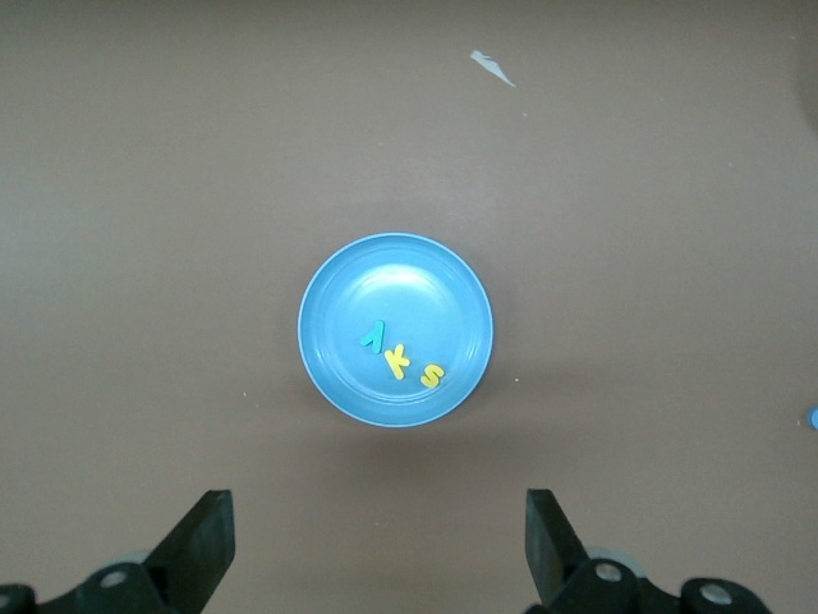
> How far in front of the tool tip does the round mid-blue plate at <396, 326> sit along the approach axis, ignoring sideways offset in cm?
Approx. 35.7 cm.
> To point my fingers straight at the round mid-blue plate at <396, 326>, up or down in my image?
Up.
